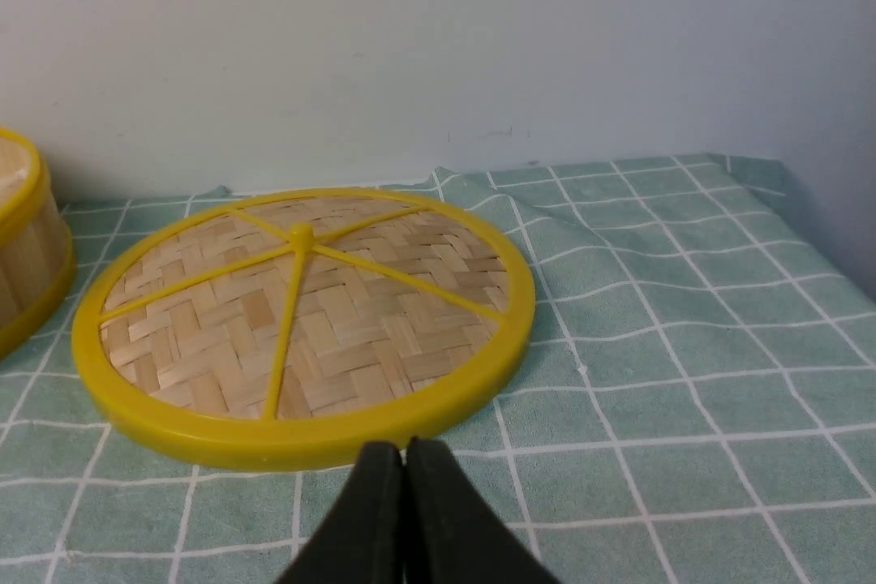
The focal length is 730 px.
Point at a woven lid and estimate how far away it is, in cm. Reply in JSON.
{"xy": [303, 302], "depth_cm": 37.8}
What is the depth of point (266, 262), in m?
0.41
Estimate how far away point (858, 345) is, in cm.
36.9
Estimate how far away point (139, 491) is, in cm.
32.0
